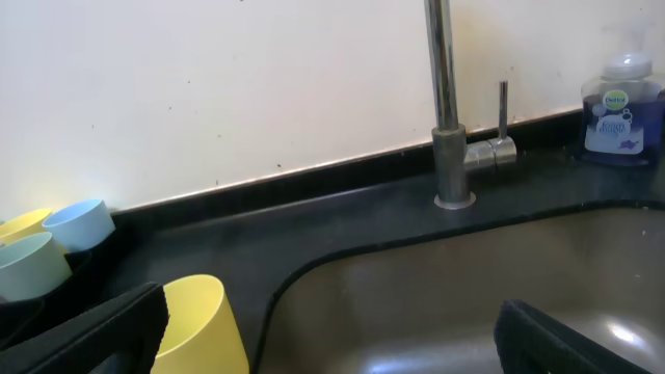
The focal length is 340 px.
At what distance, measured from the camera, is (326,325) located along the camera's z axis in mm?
382

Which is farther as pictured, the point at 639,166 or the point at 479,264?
the point at 639,166

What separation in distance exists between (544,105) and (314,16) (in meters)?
0.354

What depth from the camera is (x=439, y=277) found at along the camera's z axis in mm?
382

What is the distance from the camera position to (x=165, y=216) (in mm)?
542

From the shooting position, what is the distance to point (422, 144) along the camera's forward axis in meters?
0.499

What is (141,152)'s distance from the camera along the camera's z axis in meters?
0.514

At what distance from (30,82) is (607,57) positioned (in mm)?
805

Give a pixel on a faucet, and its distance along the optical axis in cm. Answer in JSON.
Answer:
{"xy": [447, 104], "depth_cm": 39.0}

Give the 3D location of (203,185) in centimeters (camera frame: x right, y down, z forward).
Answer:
(-20.1, -0.8, 53.6)

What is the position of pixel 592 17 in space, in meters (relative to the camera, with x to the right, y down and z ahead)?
(0.346, -0.229, 0.447)

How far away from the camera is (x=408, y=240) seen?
387 mm

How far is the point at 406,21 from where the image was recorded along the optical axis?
17.38 inches

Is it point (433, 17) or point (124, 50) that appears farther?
point (124, 50)

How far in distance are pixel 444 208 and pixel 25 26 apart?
23.46 inches

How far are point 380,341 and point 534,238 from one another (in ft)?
0.670

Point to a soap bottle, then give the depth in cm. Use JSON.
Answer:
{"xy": [622, 104], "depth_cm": 42.0}

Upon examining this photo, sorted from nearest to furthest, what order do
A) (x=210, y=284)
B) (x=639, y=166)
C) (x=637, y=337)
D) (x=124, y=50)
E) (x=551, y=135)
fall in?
1. (x=210, y=284)
2. (x=637, y=337)
3. (x=639, y=166)
4. (x=124, y=50)
5. (x=551, y=135)

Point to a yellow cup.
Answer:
(198, 322)

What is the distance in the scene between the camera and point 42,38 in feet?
1.485
